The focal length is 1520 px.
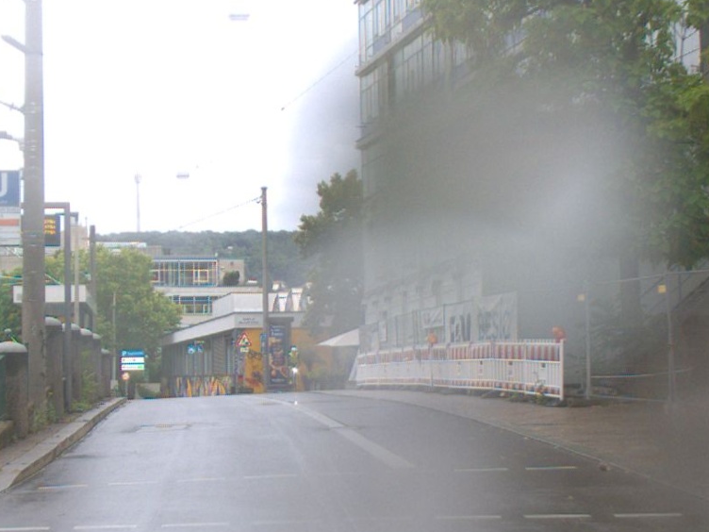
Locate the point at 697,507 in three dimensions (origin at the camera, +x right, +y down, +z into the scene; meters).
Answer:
(2.74, 1.84, 12.19)

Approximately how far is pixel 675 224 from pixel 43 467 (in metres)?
12.9

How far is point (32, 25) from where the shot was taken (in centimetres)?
2333

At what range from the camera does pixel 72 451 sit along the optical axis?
65.9ft

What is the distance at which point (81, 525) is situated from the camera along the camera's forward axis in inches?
454

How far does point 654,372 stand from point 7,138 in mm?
12024

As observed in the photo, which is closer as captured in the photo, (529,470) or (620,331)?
(529,470)

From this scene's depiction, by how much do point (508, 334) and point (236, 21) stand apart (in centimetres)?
1461

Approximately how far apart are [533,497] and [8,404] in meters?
9.56

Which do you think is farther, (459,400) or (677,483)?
(459,400)

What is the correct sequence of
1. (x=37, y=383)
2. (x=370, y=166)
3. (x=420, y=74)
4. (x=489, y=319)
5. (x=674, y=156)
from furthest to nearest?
1. (x=370, y=166)
2. (x=420, y=74)
3. (x=489, y=319)
4. (x=674, y=156)
5. (x=37, y=383)

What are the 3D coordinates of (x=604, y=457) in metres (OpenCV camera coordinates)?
(2.63, 1.91, 16.01)

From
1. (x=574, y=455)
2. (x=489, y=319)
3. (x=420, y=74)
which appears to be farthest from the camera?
(x=420, y=74)

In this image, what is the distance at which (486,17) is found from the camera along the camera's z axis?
3224 centimetres

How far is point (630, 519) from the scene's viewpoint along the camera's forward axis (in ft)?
37.5

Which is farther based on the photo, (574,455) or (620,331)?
(620,331)

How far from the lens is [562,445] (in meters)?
17.7

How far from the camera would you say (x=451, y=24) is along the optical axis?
2905cm

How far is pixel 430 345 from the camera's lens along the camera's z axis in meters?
37.4

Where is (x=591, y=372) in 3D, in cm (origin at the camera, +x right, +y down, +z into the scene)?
(442, 189, 2849)

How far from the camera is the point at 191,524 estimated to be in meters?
11.5

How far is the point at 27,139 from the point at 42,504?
36.6 feet

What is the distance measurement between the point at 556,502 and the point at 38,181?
12.9 m
